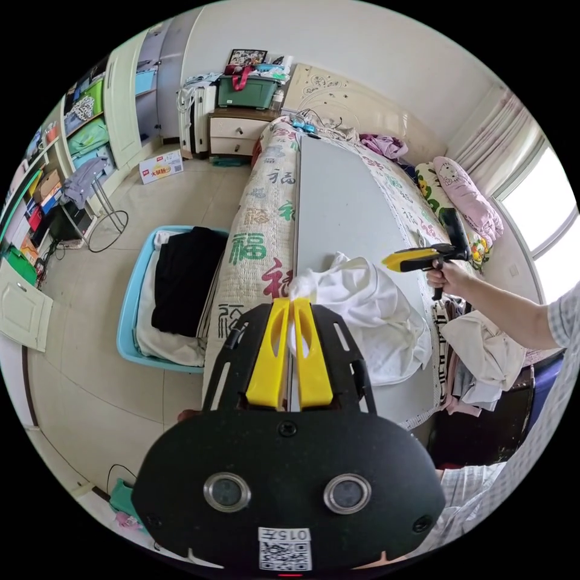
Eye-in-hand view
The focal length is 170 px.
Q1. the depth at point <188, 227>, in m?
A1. 0.613 m

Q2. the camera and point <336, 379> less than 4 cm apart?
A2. nope

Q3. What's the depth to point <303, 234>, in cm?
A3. 46.7 cm

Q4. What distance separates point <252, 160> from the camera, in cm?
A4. 119.8 cm

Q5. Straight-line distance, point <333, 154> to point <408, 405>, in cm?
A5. 129.4 cm

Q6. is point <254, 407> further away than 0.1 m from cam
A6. nope

